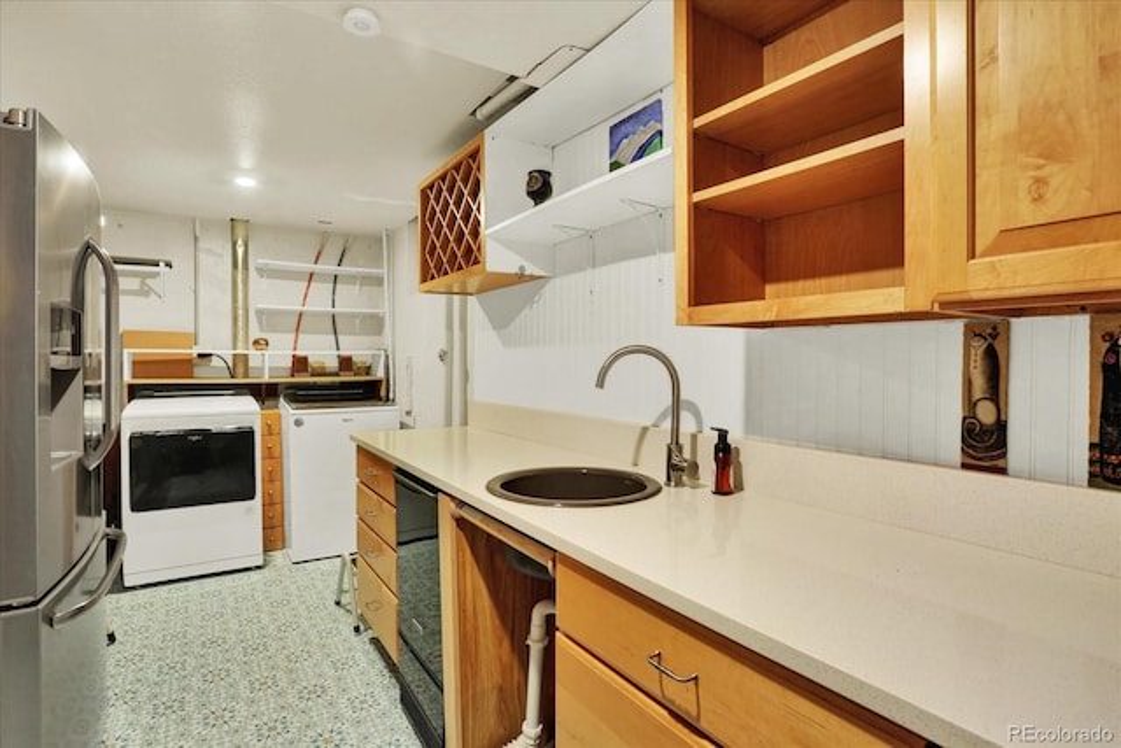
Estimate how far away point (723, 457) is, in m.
1.437
